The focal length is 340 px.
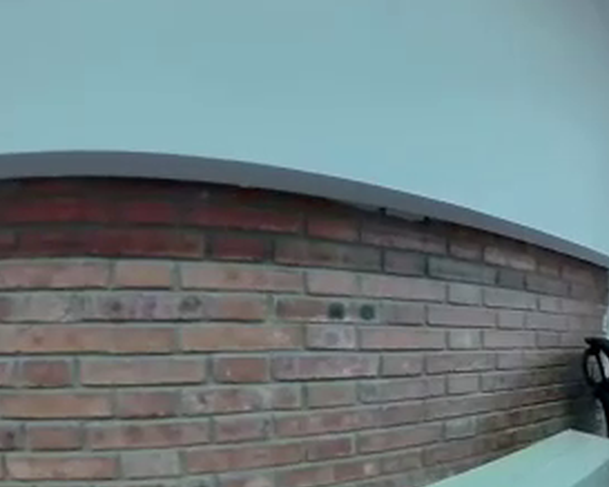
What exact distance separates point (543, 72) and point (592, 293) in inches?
31.37

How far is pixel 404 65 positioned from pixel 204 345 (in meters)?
0.708

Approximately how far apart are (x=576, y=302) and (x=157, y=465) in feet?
4.361

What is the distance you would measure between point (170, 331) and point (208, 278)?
0.123m

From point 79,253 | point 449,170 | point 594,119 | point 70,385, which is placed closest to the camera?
point 70,385

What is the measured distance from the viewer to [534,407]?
0.792m

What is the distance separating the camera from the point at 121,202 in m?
0.647

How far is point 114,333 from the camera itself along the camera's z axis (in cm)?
58.8

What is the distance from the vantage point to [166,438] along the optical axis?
0.557 metres

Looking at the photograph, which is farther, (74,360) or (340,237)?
(340,237)

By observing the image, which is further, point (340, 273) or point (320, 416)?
point (340, 273)

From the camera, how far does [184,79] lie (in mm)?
581

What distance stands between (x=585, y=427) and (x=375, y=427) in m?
0.934

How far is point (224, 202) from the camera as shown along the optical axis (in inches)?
27.40

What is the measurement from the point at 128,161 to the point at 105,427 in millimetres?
465

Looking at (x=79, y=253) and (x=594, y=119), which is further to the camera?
(x=594, y=119)

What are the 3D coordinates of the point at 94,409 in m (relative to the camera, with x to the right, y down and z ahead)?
(-0.402, 0.276, 0.541)

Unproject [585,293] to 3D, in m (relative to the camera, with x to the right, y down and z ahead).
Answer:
(1.005, 0.121, 0.963)

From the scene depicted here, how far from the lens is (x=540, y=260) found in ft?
3.008

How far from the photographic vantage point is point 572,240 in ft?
2.586

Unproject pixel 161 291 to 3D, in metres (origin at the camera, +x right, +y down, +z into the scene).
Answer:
(-0.268, 0.079, 0.627)

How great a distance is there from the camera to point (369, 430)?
65.5cm

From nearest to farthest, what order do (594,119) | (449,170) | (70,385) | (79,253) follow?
(70,385), (79,253), (449,170), (594,119)
